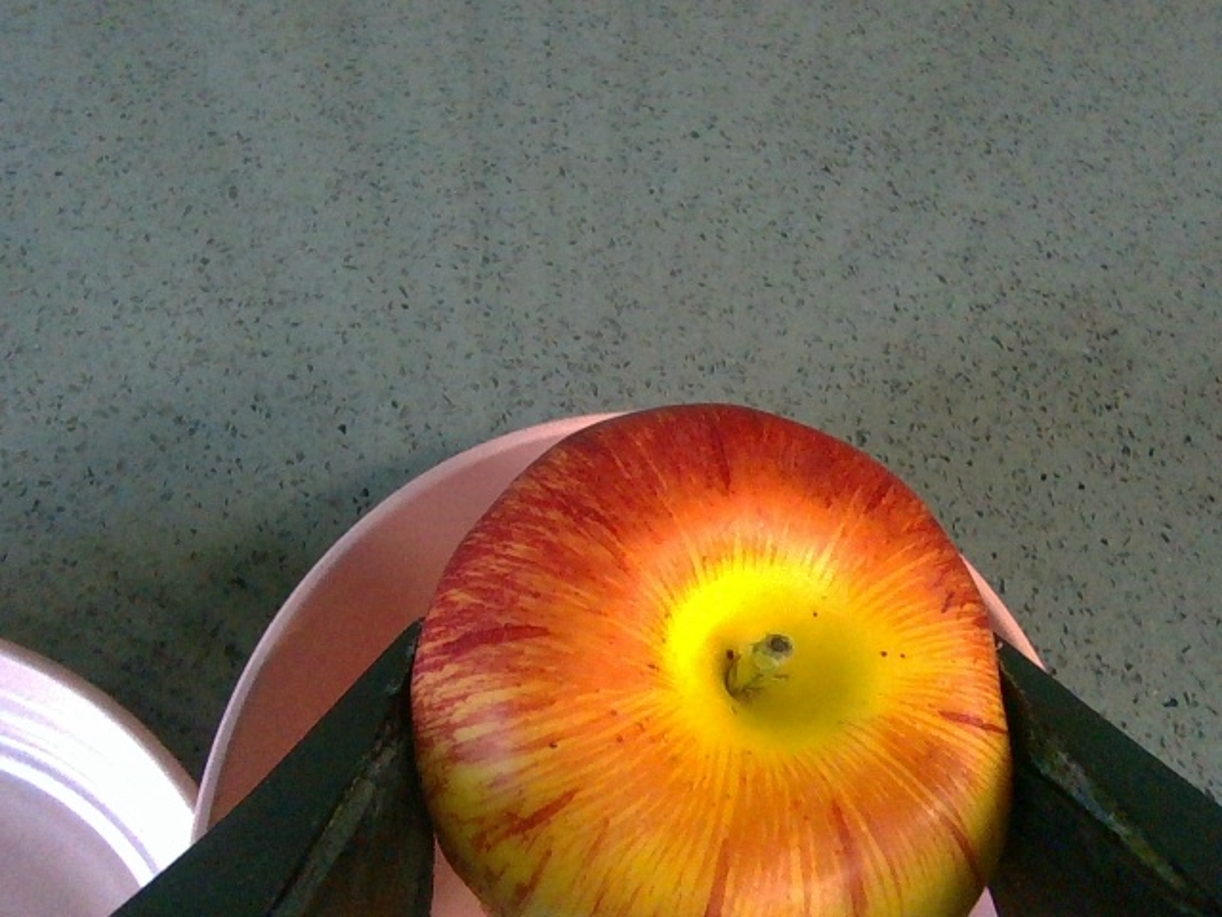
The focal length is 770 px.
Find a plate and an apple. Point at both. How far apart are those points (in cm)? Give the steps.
Plate: pixel (371, 583), depth: about 12.4 cm
Apple: pixel (707, 692), depth: about 7.3 cm
Difference across the image: about 4.8 cm
Depth difference = 12.4 - 7.3 = 5.1 cm
Straight-line distance = sqrt(difference across the image^2 + depth difference^2) = sqrt(4.8^2 + 5.1^2) = 7.0 cm
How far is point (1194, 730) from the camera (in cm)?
18.2
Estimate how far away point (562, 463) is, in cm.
8.2
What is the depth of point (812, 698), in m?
0.07
